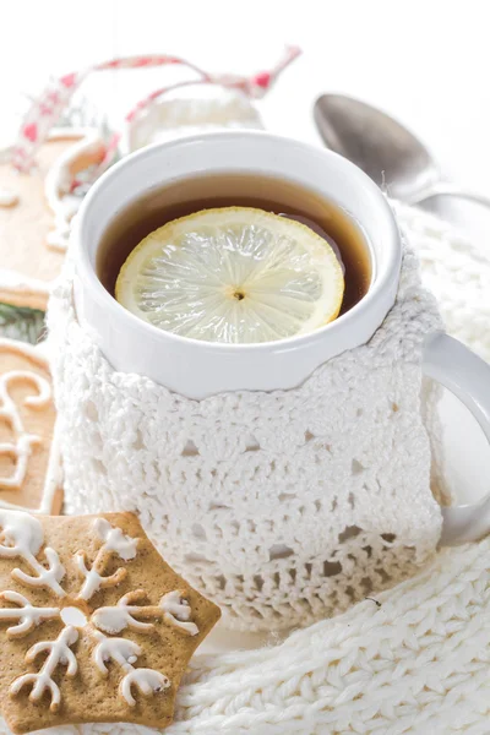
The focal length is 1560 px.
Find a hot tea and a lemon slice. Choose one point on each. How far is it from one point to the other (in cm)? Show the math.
Hot tea: pixel (224, 206), depth ≈ 41.8 cm
Lemon slice: pixel (233, 278), depth ≈ 39.7 cm
Gap in the image plane ≈ 2.1 cm
Depth gap = 41.8 − 39.7 = 2.1 cm
Distance = √(gap in the image plane² + depth gap²) = √(2.1² + 2.1²) = 3.0 cm
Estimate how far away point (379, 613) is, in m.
0.400
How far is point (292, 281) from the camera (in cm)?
39.6
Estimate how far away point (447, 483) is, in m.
0.435
